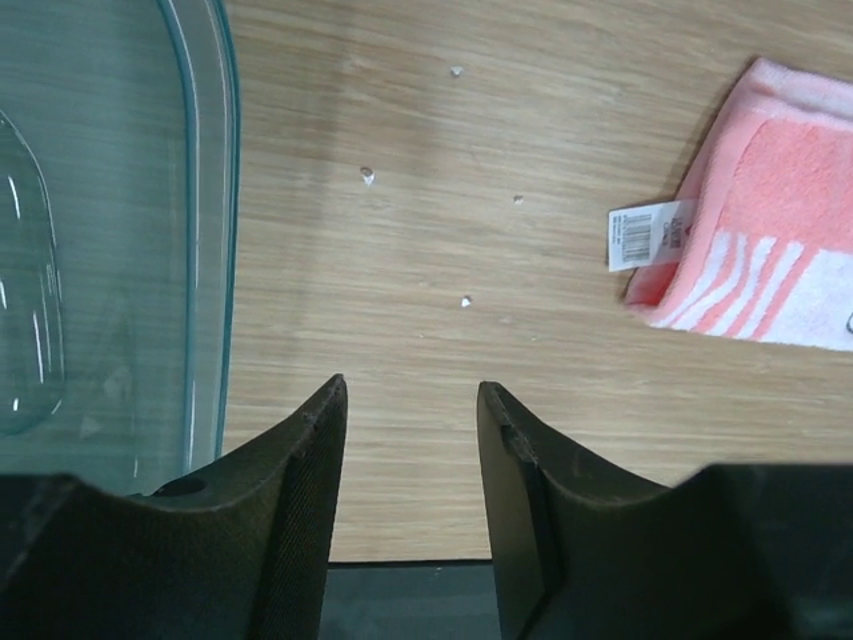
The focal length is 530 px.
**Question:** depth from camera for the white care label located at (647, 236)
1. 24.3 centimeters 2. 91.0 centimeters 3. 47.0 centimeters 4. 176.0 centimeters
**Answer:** 1. 24.3 centimeters

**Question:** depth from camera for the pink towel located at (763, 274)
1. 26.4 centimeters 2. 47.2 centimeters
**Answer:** 1. 26.4 centimeters

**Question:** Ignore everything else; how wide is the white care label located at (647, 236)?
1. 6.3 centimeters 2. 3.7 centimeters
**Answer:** 2. 3.7 centimeters

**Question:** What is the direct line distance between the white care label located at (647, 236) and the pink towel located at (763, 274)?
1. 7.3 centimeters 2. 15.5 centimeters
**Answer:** 1. 7.3 centimeters

